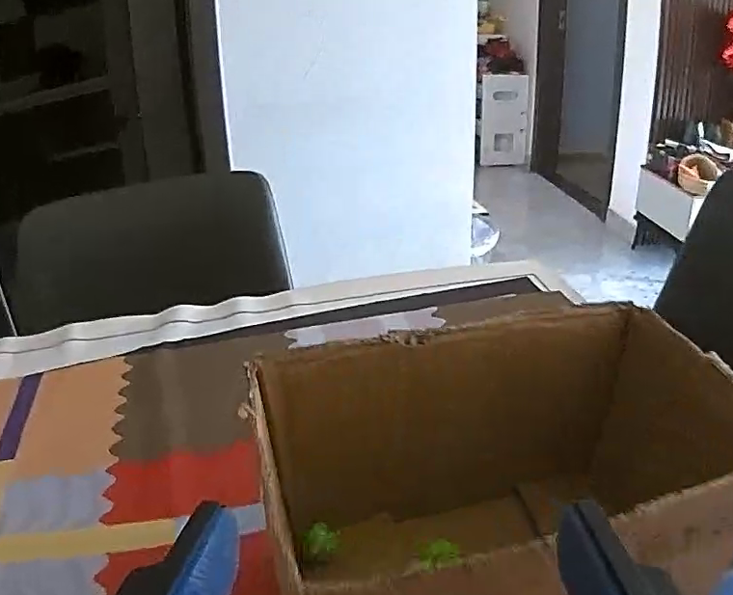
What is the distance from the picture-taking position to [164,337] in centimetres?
62.0

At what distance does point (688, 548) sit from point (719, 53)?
2.707 m

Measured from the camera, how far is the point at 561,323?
1.080 ft

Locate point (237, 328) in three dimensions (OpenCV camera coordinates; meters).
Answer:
(-0.139, 0.032, 0.628)

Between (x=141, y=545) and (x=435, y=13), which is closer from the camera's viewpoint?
(x=141, y=545)

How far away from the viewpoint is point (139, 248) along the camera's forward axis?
0.746 metres

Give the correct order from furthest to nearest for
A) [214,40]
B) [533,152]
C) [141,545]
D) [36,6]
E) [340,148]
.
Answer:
1. [533,152]
2. [36,6]
3. [340,148]
4. [214,40]
5. [141,545]

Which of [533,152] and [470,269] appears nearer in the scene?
[470,269]

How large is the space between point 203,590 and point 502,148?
12.406 feet

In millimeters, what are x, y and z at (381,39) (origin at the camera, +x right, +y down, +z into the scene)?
(29, -606, 1295)

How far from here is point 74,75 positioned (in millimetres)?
3010

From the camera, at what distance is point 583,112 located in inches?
129.19

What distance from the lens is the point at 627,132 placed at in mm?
2522

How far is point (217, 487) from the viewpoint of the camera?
16.58 inches

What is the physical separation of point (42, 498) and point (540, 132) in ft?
11.825

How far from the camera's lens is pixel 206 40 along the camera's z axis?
3.978 ft

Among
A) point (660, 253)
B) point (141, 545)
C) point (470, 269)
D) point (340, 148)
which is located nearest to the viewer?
point (141, 545)

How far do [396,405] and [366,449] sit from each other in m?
0.035

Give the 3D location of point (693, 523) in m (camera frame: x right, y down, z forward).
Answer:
(0.139, 0.093, 0.211)

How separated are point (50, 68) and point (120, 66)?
2.092m

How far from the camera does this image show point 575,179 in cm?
336.5

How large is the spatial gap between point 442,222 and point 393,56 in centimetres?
45.7

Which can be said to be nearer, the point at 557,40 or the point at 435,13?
the point at 435,13
